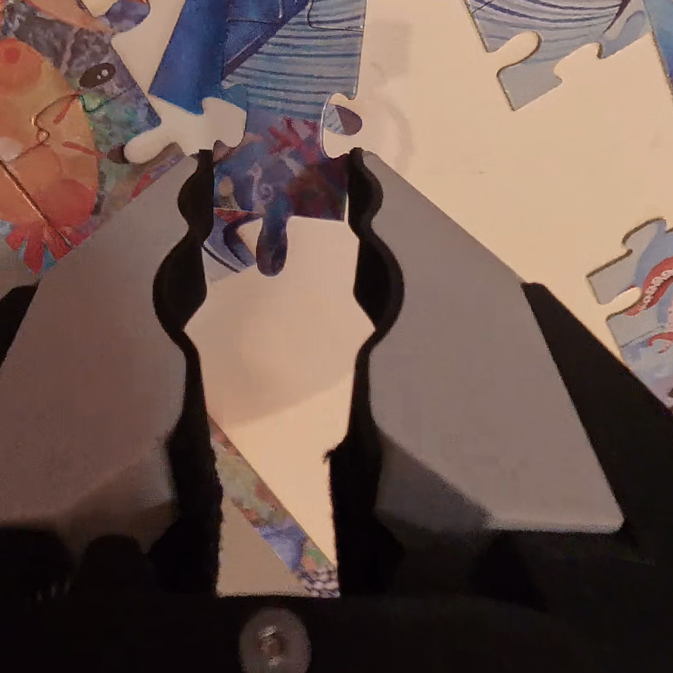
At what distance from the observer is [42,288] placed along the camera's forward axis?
88mm

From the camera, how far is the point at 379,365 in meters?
0.08

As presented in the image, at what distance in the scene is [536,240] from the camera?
21.7 cm

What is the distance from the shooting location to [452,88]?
18.3cm

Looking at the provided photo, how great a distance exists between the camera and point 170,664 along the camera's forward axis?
0.05 metres
